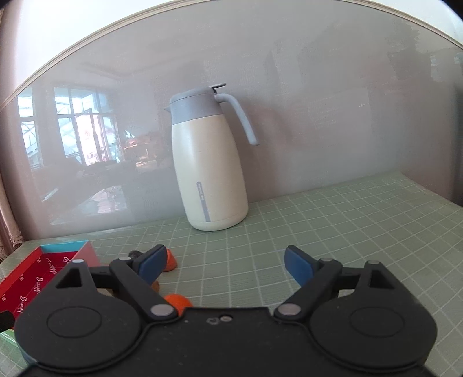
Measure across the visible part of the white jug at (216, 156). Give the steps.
True span ≈ 25.5 cm
Endpoints: (204, 87), (229, 227)
Span in the image = √((229 − 204)² + (227 − 87)²) = 142 px
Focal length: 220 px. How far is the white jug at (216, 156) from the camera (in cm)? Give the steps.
Distance = focal length × true span / span in the image = 220 × 25.5 / 142 = 39.5 cm
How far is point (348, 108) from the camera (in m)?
0.45
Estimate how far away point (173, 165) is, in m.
0.50
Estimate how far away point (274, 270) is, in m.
0.27
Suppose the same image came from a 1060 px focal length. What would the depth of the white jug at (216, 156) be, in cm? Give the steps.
Distance = focal length × true span / span in the image = 1060 × 25.5 / 142 = 190.4 cm
